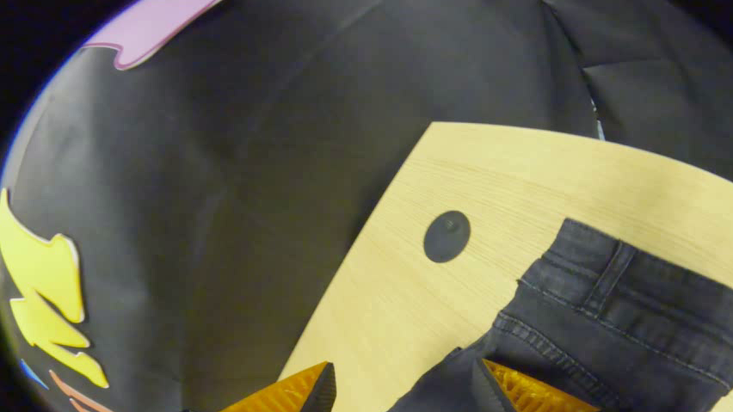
Operator: How far off is point <277, 283> from whoever took this picture (centimeters)?
Robot: around 31.9 cm
Operator: How far off is point <196, 108> from whoever took this picture (centimeters)?
Robot: around 21.3 cm
Operator: How far off is point <506, 273> from whoever took this picture (centimeters)?
Robot: around 17.6 cm
Operator: How far off is point <355, 341> from whoever took this picture (centimeters)?
Robot: around 27.0 cm
Operator: How far off is point <597, 133> from whoever took this picture (centimeters)?
Robot: around 47.0 cm
Operator: How far off is point <510, 84> from whoever took this picture (centimeters)?
Robot: around 32.7 cm
Operator: Next, the distance between point <597, 133> and point <355, 341>. I need it in centimeters.
Robot: around 70.7 cm
Operator: Find the distance between point <193, 256> and the camera. I need it in centimeters.
Robot: around 25.0 cm
